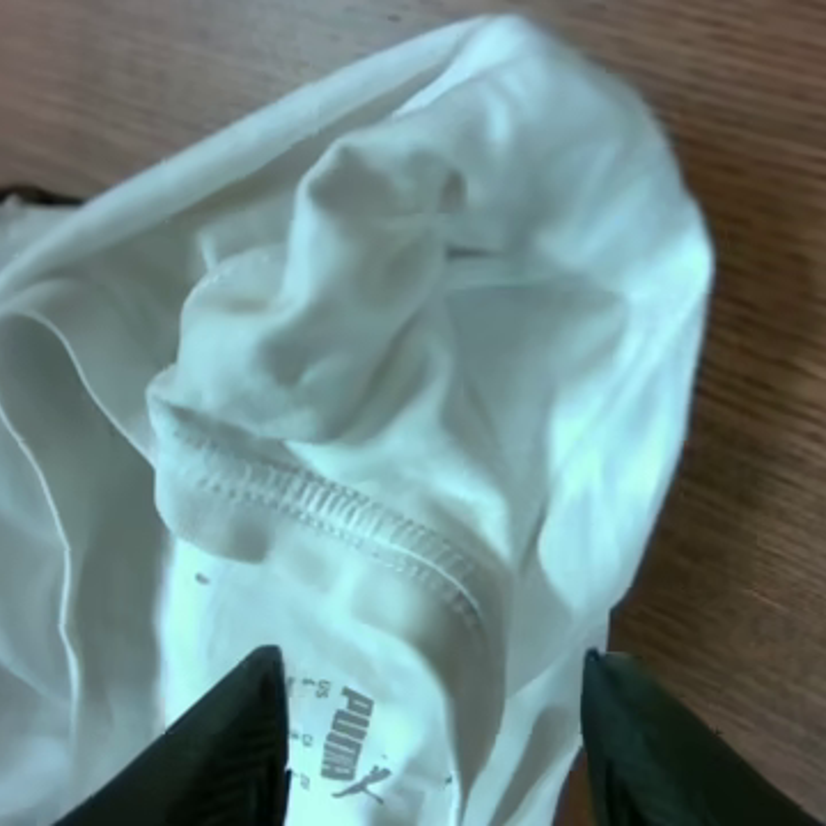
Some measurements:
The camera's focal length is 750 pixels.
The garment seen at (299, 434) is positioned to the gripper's left.
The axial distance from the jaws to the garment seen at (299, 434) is 3.4 cm.
